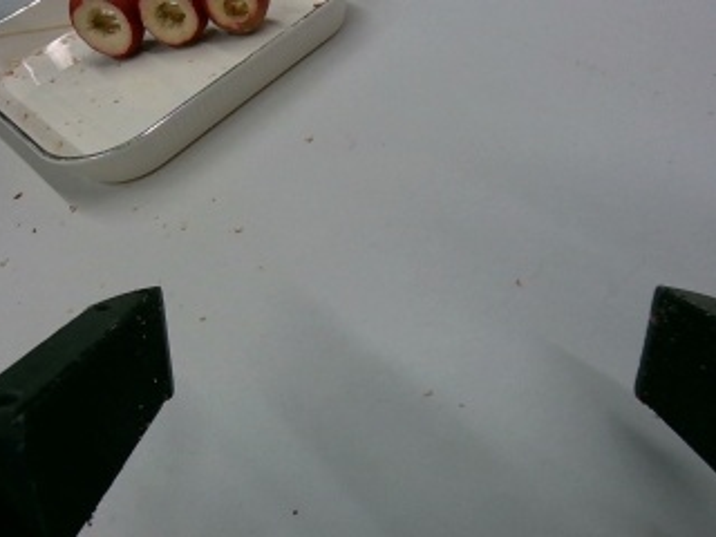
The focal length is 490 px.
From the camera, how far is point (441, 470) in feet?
0.347

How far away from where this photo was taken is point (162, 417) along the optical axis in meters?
0.124

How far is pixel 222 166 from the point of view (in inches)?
6.94

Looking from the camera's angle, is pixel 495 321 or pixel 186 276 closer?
pixel 495 321

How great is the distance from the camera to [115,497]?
0.115m

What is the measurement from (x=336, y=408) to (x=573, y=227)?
0.082 m

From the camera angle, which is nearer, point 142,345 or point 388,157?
point 142,345

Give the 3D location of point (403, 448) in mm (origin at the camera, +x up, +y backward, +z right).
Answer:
(-41, -110, 10)

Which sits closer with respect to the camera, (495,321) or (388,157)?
(495,321)

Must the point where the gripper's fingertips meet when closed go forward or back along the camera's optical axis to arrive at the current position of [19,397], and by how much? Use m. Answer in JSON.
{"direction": "back", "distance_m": 0.055}

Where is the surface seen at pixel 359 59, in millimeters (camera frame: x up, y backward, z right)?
(86, -199, 0)

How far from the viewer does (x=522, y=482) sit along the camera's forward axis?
0.102 m

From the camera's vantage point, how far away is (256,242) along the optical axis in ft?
0.501

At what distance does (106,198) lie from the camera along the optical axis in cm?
17.8

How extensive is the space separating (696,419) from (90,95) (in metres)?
0.243

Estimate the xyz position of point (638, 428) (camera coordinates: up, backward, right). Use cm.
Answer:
(-3.4, -10.4, 6.0)

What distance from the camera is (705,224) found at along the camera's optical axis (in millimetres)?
129

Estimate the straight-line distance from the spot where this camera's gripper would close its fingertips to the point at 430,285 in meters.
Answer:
0.024

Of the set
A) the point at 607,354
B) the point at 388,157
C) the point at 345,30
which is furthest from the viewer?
the point at 345,30

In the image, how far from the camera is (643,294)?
4.76 inches

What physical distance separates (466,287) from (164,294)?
89 mm

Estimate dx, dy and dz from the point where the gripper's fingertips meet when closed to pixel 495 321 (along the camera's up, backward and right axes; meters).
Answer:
(-0.007, -0.011, 0.026)

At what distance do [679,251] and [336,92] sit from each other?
0.422 feet

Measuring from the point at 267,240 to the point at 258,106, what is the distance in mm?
70

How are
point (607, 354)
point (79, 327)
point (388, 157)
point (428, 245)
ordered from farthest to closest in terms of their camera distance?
point (388, 157) > point (428, 245) > point (607, 354) > point (79, 327)

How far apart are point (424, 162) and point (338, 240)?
0.132 feet

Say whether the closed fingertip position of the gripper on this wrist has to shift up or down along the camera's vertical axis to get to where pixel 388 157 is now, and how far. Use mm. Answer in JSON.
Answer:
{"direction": "up", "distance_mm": 44}
